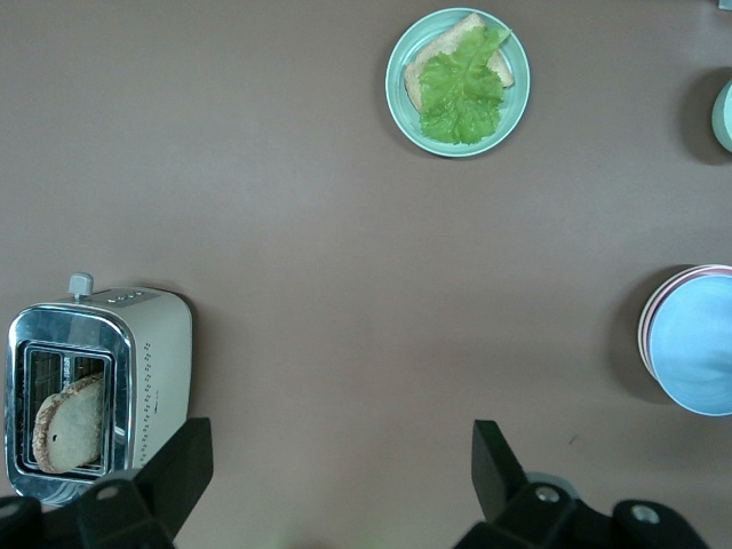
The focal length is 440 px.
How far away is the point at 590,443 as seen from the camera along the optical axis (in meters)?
0.686

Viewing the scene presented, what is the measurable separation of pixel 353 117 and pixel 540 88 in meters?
0.271

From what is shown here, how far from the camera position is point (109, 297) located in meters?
0.572

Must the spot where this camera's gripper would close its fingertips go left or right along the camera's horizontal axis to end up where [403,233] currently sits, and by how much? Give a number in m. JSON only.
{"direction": "right", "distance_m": 0.060}

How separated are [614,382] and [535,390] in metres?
0.121

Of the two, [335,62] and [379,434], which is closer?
[335,62]

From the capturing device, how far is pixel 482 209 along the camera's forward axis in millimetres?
654

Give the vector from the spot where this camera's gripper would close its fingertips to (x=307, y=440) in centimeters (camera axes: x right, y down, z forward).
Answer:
(-8.8, 19.2, 53.3)

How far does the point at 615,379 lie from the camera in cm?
67.5

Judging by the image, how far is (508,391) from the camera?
0.681 metres

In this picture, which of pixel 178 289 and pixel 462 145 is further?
pixel 178 289

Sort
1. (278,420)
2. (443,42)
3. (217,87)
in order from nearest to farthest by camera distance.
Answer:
(443,42) → (217,87) → (278,420)

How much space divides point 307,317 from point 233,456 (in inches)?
10.11

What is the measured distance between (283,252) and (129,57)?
36.0 cm

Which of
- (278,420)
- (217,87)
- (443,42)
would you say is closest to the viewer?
(443,42)

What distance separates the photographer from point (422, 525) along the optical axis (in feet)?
2.320

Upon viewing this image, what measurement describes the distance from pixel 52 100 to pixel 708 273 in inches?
38.92

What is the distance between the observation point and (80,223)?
66.9 cm

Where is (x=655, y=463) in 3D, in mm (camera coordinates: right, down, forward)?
(448, 289, 687)

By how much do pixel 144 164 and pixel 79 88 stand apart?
0.144 meters

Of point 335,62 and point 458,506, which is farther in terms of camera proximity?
point 458,506

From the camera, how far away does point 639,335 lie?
2.116 feet

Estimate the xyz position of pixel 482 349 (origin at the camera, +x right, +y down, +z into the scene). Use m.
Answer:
(0.171, 0.107, 0.675)

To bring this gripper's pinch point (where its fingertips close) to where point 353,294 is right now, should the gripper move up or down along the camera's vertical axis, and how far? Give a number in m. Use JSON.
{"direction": "up", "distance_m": 0.040}

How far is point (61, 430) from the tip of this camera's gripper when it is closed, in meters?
0.475

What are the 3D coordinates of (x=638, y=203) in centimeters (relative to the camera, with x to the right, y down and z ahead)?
(39.6, -11.3, 64.7)

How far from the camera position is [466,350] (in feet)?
2.216
